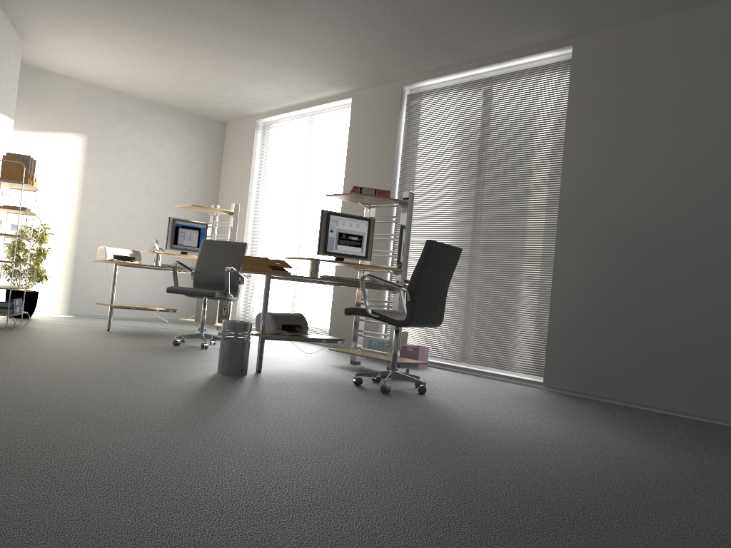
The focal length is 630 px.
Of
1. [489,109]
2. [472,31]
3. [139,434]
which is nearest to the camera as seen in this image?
[139,434]

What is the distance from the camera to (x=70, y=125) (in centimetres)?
794

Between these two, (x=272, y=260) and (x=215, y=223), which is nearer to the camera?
(x=272, y=260)

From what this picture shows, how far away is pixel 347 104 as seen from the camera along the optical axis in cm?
770

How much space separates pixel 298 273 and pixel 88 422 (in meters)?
5.36

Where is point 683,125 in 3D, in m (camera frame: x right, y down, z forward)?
(2.35, -1.10, 4.67)

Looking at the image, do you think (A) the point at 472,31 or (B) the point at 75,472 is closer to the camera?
(B) the point at 75,472

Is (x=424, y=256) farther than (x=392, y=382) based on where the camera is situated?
No

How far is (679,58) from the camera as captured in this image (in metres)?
4.74

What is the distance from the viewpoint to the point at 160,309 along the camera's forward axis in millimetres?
6864

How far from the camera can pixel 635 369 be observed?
4.76m

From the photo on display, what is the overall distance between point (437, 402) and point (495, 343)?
1.85 m

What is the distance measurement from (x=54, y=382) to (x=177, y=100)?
5853mm

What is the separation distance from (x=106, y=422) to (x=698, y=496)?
2392 mm

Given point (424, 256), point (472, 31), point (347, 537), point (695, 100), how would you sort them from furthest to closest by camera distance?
point (472, 31), point (695, 100), point (424, 256), point (347, 537)

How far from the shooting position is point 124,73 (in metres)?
7.54

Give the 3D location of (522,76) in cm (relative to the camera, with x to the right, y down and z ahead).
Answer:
(144, -181, 582)

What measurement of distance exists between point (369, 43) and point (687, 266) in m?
3.40

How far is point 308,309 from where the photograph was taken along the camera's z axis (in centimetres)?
795

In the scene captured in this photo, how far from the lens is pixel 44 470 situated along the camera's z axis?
1983 mm

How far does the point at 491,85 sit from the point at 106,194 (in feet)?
16.9

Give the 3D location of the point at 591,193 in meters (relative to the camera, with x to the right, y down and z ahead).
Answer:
(1.84, -0.65, 5.15)

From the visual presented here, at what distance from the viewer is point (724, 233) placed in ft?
14.5
